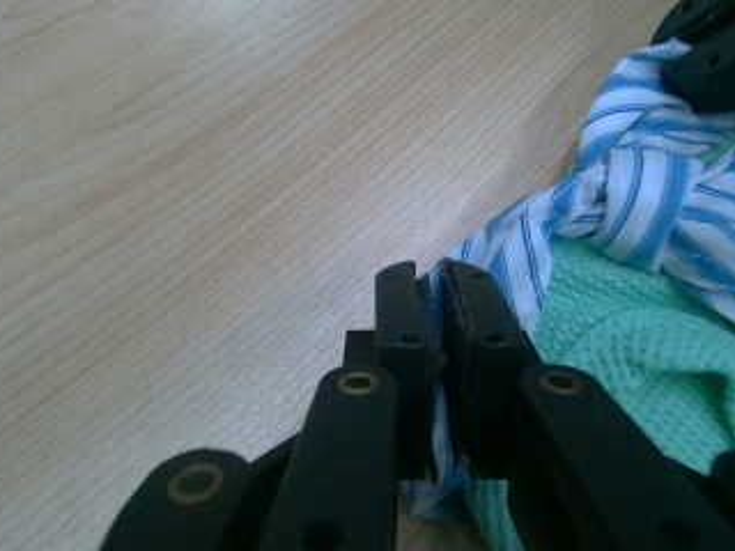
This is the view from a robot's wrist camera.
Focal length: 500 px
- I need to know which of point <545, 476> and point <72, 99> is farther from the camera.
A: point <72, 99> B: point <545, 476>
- A
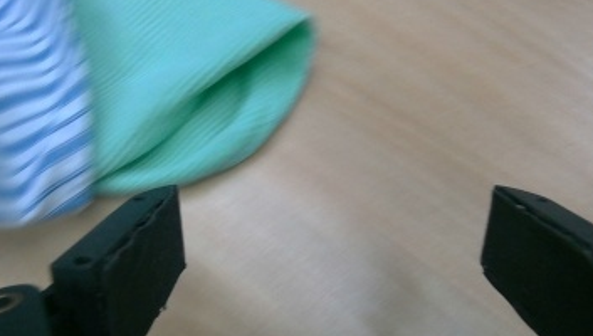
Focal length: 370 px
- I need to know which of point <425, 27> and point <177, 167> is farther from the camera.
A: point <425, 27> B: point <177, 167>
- A
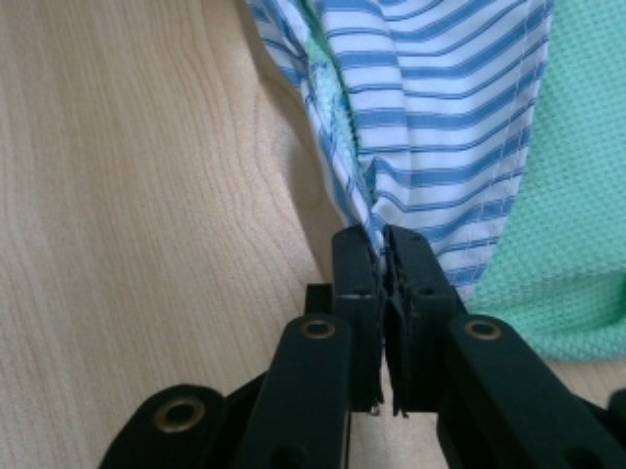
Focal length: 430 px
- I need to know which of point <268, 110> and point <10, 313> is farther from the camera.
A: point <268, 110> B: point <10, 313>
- A
